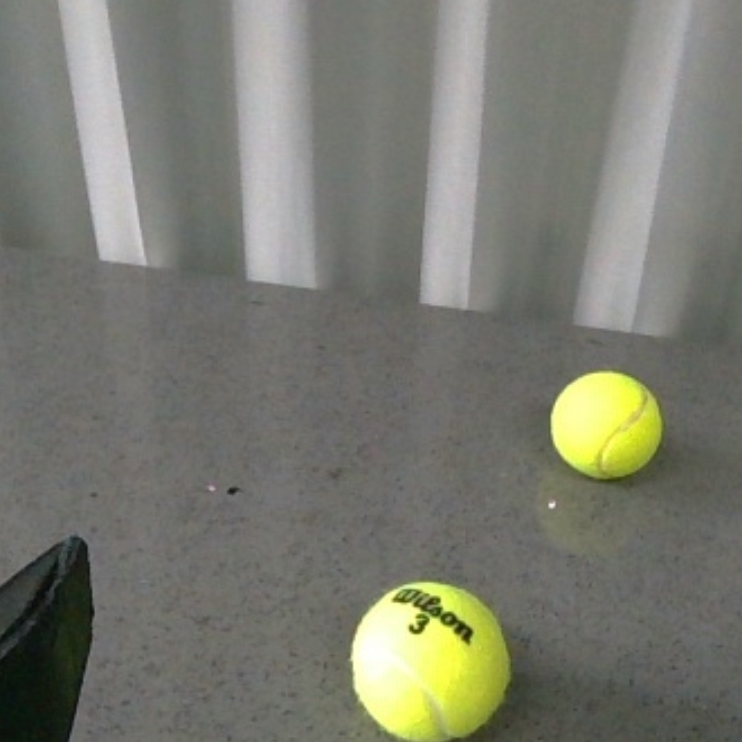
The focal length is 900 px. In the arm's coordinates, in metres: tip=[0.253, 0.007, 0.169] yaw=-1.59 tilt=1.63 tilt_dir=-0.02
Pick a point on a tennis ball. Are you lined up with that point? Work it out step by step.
Tennis ball: pixel (432, 664)
Spot straight below the gripper: below the picture
Offset right in the picture ≈ 0.023 m
Offset up in the picture ≈ 0.190 m
Picture right, in the arm's axes = (cos(yaw), sin(yaw)) = (cos(-1.59), sin(-1.59)) = (-0.019, -1.000)
Picture up, in the arm's axes = (-sin(yaw), cos(yaw)) = (1.000, -0.019)
Move = offset right × picture right + offset up × picture up = 0.023 × (-0.019, -1.000) + 0.190 × (1.000, -0.019) = (0.190, -0.027) m
Goal = tip + move = (0.253, 0.007) + (0.190, -0.027) = (0.443, -0.020) m
Length of the move = √(0.190² + (-0.027)²) = 0.192 m
Lined up (within 0.02 m)? 0.192 ≥ 0.02, so no
